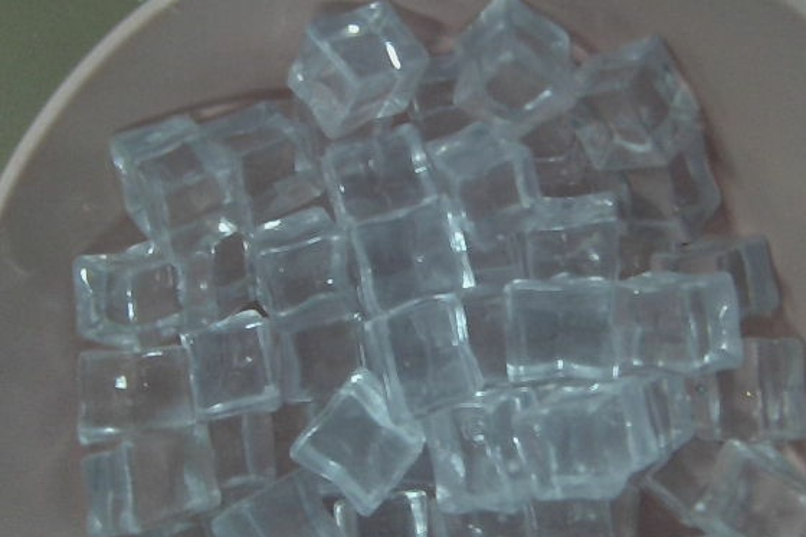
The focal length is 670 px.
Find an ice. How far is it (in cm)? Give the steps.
Position in the image: (359, 68)
Edge pixels: (307, 103), (406, 28)
Size in the image = √((406 − 307)² + (103 − 28)²) = 124 px
Physical size ≈ 2.9 cm
Distance from the camera = focal length × physical size / size in the image = 670 × 2.9 / 124 = 15.7 cm
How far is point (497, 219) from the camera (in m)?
0.159
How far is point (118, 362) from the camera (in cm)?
15.2
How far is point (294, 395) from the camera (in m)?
0.164
